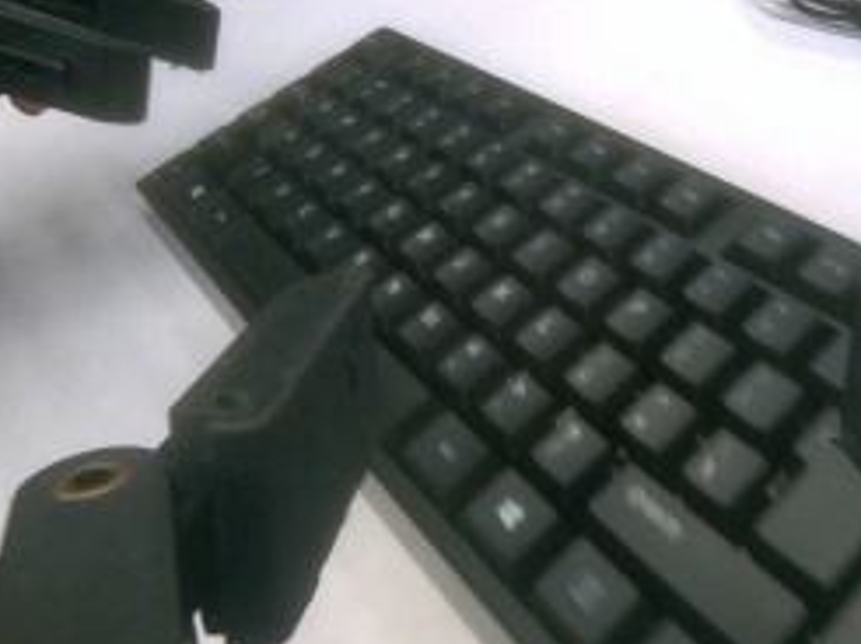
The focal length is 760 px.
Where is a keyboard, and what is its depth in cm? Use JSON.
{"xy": [617, 467], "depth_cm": 16.8}
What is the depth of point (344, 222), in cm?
25.5
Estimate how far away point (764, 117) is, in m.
0.273
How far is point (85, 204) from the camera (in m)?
0.327
